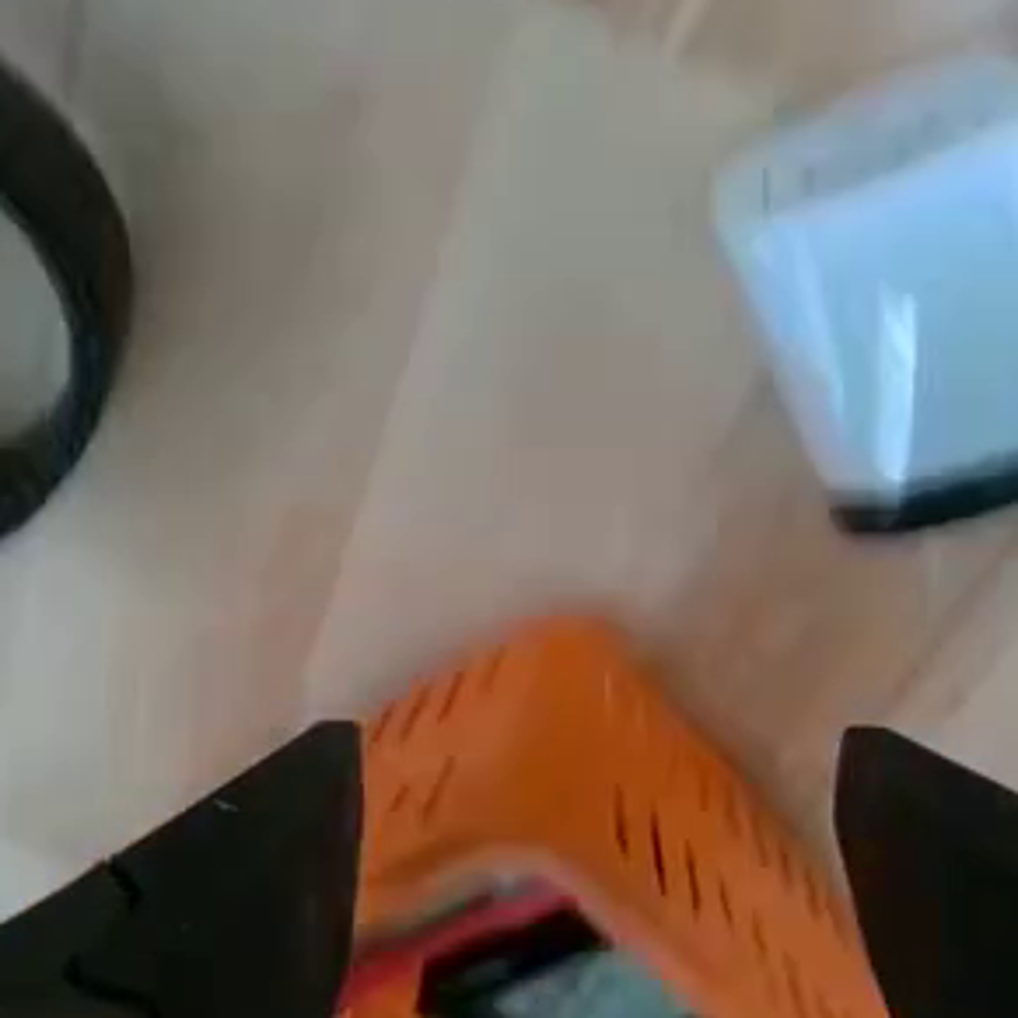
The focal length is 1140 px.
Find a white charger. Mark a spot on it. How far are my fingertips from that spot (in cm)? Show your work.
Where the fingertips would meet: pixel (601, 770), depth ~ 10.9 cm
White charger: pixel (900, 218), depth ~ 9.7 cm
Forward = object depth - fingertip depth = 9.7 - 10.9 = -1.2 cm
Right of the fingertips ~ 2.5 cm
Down from the fingertips ~ -4.9 cm
Distance = sqrt(forward**2 + right**2 + down**2) = sqrt((-1.2)**2 + 2.5**2 + (-4.9)**2) = 5.6 cm
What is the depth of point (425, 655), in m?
0.164
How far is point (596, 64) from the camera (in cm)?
11.5
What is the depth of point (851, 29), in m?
0.110
